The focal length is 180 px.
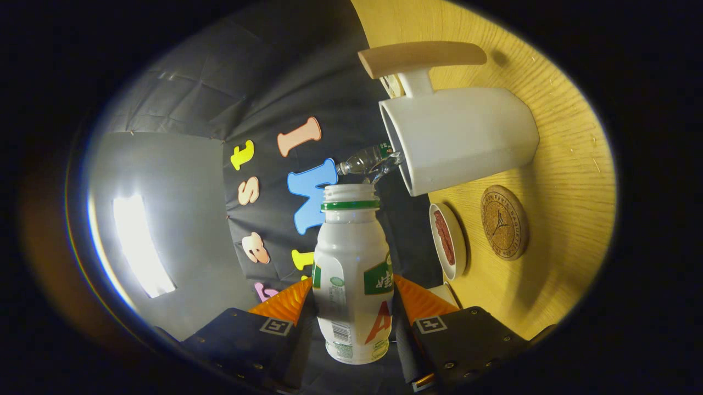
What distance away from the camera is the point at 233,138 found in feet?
3.374

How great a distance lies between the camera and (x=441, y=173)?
0.080 m

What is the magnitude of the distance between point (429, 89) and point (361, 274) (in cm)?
12.0

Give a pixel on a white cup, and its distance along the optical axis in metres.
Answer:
[462,137], 0.070 metres

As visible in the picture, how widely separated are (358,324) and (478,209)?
0.640 feet

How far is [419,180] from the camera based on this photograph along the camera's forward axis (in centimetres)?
8.3

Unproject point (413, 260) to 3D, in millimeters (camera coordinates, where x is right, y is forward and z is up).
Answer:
(245, 716, -280)

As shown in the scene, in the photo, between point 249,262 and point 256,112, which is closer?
point 256,112

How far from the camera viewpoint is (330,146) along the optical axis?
33.66 inches

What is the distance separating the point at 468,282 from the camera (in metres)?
0.252

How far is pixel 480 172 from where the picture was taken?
7.8cm

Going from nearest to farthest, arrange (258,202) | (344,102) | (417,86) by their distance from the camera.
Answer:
(417,86) < (344,102) < (258,202)

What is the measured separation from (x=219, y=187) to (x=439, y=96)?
162.7 centimetres

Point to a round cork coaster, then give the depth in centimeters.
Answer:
(504, 222), 11.9 centimeters

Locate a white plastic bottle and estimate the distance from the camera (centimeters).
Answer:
[352, 274], 9.2 centimeters

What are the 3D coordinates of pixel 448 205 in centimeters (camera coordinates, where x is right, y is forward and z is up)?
(18.0, 32.2, -0.3)

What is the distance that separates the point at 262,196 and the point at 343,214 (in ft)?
3.497

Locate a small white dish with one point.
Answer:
(447, 240)

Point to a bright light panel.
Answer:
(140, 247)

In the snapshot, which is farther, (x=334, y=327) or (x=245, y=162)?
(x=245, y=162)

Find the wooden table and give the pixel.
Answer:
(565, 165)

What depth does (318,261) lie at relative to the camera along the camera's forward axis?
0.102m

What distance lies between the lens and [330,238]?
0.327 feet
